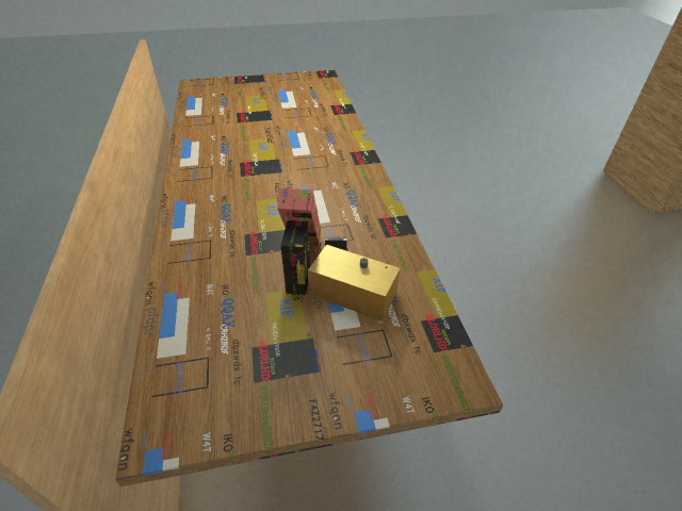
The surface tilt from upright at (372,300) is 0°.
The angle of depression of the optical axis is 43°.
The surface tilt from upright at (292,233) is 90°.
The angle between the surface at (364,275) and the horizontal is 0°.
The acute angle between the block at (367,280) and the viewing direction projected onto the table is 66°.
